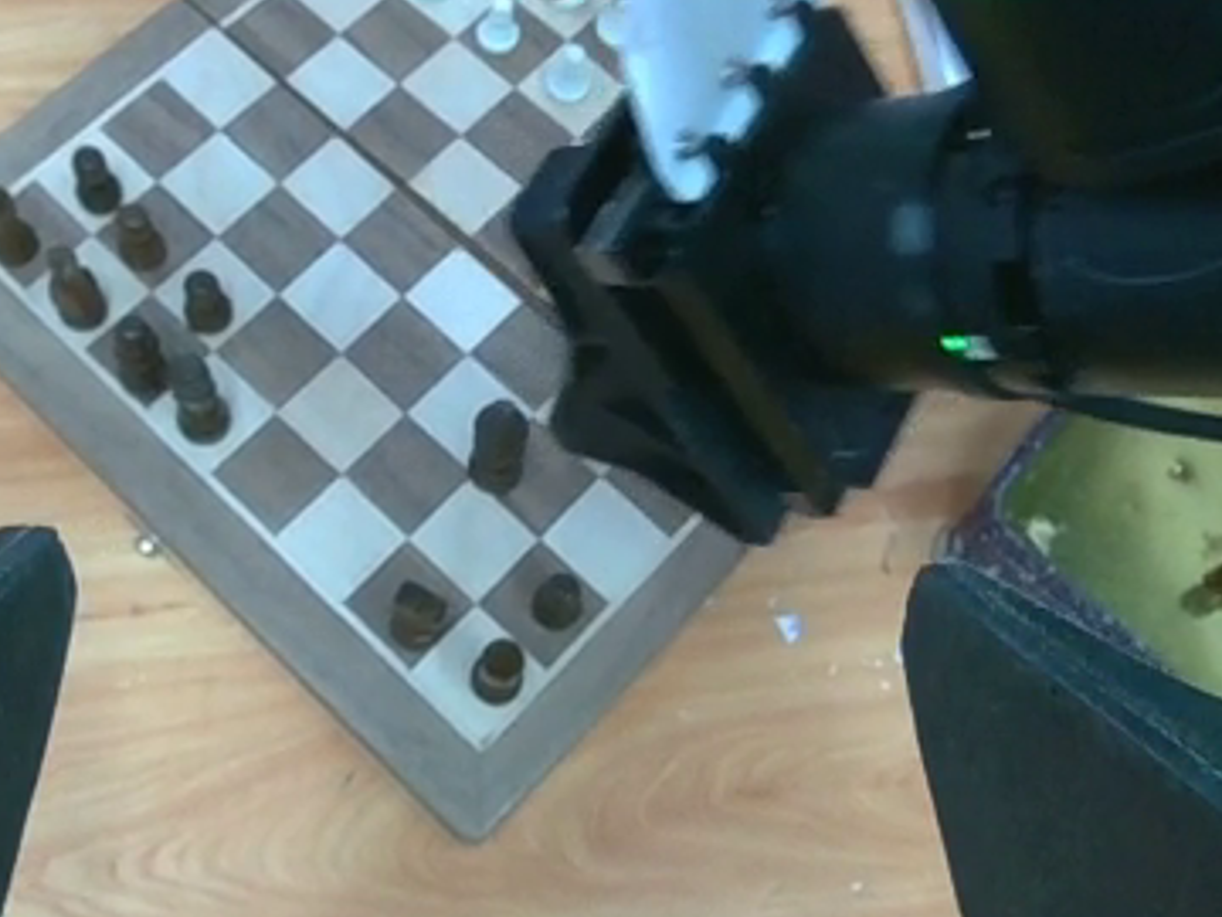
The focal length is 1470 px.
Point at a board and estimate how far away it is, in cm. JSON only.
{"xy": [317, 130], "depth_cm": 52.7}
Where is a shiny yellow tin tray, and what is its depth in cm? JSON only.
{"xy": [1125, 511], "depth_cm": 52.1}
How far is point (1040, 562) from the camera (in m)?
0.463
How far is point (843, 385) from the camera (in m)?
0.291
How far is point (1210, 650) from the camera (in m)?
0.504
